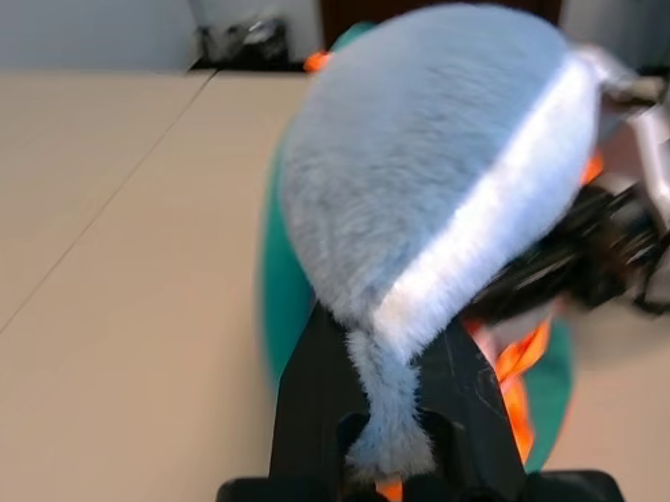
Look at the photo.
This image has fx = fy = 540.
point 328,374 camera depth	9.3 cm
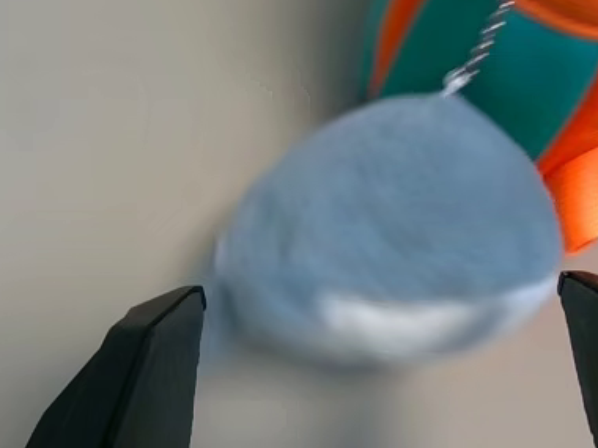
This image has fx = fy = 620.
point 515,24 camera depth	16.4 cm
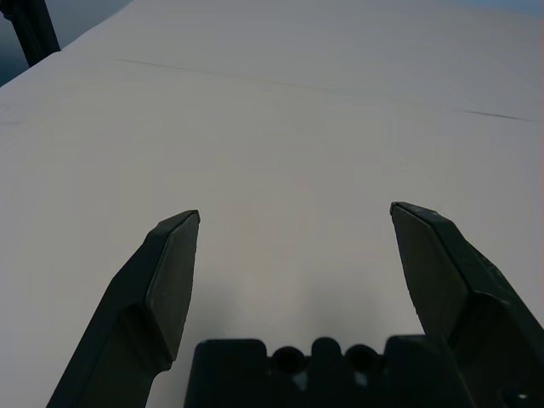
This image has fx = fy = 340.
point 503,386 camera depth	6.8 cm
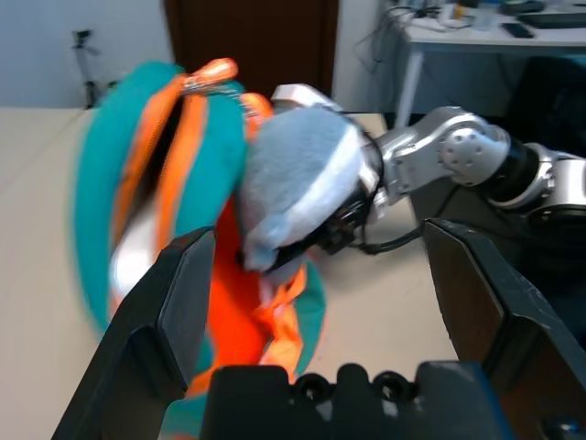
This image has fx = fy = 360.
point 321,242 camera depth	30.7 cm
